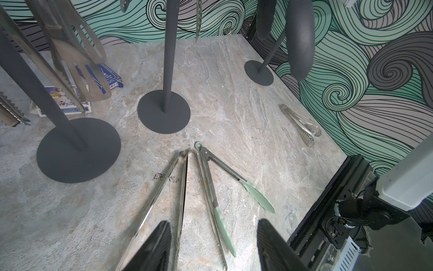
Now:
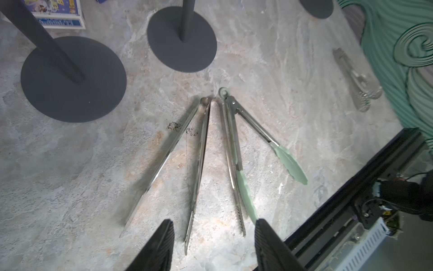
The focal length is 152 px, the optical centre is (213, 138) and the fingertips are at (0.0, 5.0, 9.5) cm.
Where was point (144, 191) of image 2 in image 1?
[132, 237]
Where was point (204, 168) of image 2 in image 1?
[186, 209]
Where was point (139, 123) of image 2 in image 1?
[130, 177]
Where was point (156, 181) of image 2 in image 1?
[143, 226]
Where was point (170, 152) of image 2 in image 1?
[155, 198]
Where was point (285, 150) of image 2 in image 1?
[252, 185]
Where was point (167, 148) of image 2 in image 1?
[153, 195]
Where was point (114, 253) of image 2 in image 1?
out of view
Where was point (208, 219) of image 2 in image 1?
[192, 258]
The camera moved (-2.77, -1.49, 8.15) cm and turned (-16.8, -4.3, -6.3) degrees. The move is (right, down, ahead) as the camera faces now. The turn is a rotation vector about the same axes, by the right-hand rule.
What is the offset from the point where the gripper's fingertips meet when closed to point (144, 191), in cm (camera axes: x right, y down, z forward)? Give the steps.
Same point in image 1: (132, 237)
Lens distortion: small, but non-square pixels can throw off triangulation
Depth by eye ≈ 24.2 cm
Right of the camera ≈ -11.1 cm
Down from the camera ≈ 8.0 cm
Offset = (right, down, depth) - fingertips = (-11.1, 8.0, 24.2) - (0.0, 5.0, 9.5) = (-11.1, 3.0, 14.7) cm
Between the fingers? no
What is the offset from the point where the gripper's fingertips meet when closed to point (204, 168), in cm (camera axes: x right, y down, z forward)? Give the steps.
Same point in image 1: (186, 209)
Lens distortion: small, but non-square pixels can throw off triangulation
Depth by eye ≈ 28.5 cm
Right of the camera ≈ -1.7 cm
Down from the camera ≈ 5.3 cm
Offset = (right, down, depth) - fingertips = (-1.7, 5.3, 28.5) - (0.0, 5.0, 9.5) = (-1.7, 0.3, 19.0) cm
Between the fingers? no
